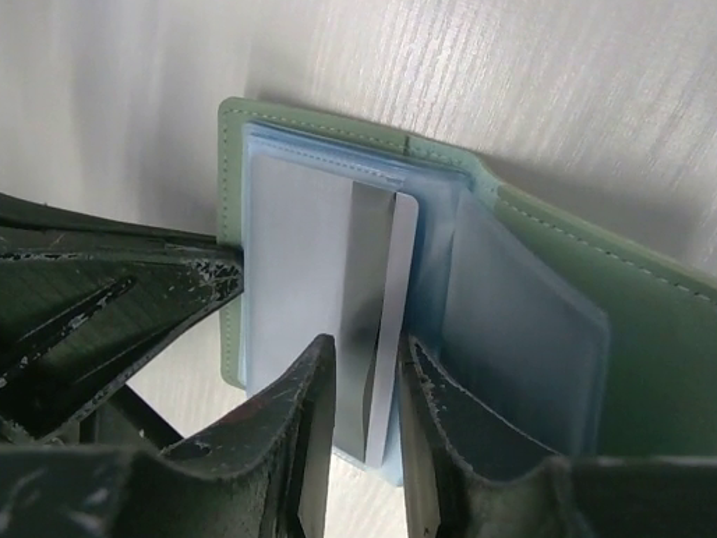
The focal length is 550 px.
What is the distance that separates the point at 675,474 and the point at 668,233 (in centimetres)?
9.4

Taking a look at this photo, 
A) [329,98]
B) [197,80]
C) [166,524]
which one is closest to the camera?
[166,524]

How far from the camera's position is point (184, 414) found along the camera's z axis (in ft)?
0.778

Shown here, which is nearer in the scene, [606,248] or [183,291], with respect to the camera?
[606,248]

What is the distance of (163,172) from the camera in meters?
0.204

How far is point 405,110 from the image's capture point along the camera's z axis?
140 mm

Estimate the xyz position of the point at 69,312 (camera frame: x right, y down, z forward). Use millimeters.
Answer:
(-84, 13, 161)

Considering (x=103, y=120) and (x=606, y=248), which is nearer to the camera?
(x=606, y=248)

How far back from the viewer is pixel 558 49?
0.115m

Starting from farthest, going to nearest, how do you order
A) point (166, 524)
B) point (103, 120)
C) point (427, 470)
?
point (103, 120)
point (427, 470)
point (166, 524)

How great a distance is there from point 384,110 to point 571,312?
0.071 m

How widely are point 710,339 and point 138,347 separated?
6.07 inches

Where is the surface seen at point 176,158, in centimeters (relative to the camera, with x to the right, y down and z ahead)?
(-6.5, -4.0, 19.7)

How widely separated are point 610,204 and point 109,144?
18.7 centimetres

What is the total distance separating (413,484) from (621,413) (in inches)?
1.86

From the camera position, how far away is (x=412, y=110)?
0.457 ft

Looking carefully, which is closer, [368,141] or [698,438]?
[698,438]

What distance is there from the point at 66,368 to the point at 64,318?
1.7cm

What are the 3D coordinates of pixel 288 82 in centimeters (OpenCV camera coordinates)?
(-2.0, -5.4, 16.0)

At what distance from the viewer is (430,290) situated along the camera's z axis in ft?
0.461

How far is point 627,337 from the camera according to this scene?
106 millimetres

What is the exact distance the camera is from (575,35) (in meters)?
0.113

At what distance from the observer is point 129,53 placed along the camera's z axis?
0.198 meters
